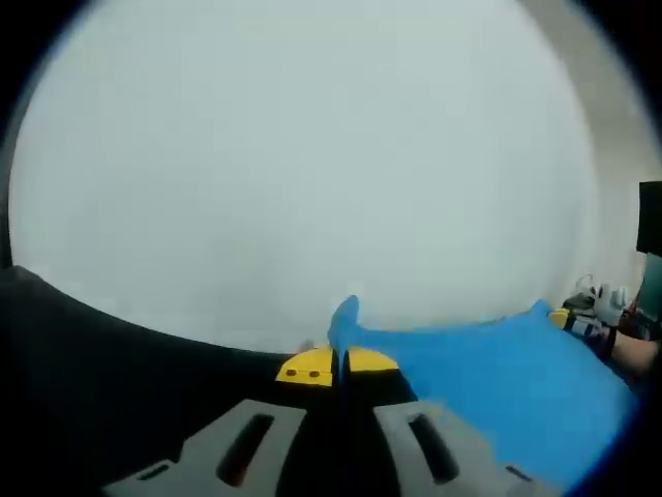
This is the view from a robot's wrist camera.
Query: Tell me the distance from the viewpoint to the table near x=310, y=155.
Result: I'd say 0.171 m.
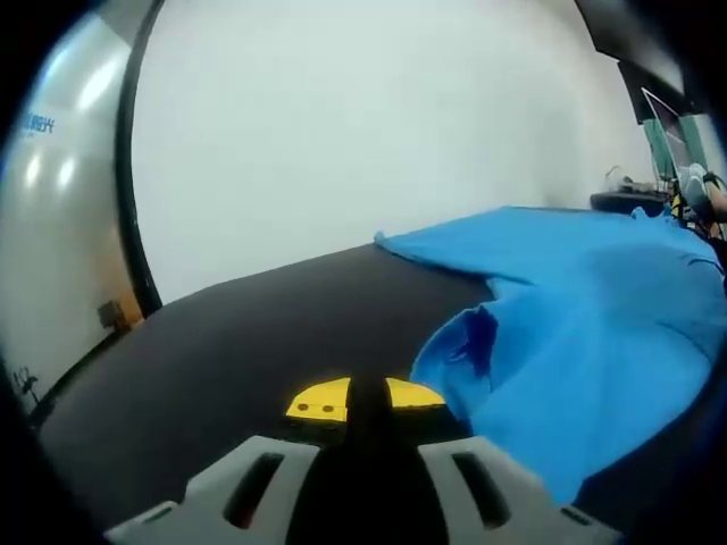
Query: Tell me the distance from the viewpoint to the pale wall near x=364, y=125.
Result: I'd say 0.554 m.
